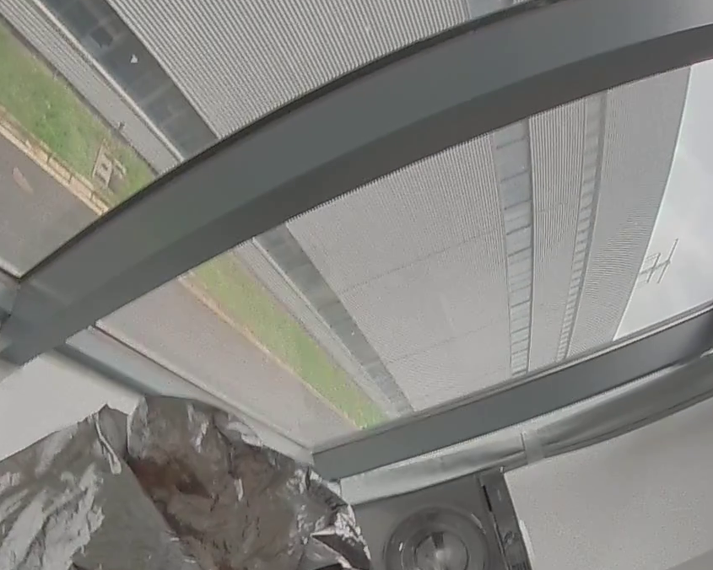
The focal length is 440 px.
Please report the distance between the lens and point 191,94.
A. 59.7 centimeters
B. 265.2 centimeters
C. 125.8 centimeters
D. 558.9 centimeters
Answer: A
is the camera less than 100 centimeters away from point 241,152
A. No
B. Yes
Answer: B
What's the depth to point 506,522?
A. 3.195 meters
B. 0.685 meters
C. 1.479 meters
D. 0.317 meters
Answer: C
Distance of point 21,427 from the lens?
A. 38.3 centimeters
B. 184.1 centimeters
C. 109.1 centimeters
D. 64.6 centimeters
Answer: D
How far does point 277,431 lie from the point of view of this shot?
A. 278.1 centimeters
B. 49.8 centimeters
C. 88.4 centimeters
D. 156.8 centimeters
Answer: D
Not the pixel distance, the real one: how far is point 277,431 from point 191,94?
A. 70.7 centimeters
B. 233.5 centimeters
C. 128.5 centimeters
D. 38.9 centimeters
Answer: C
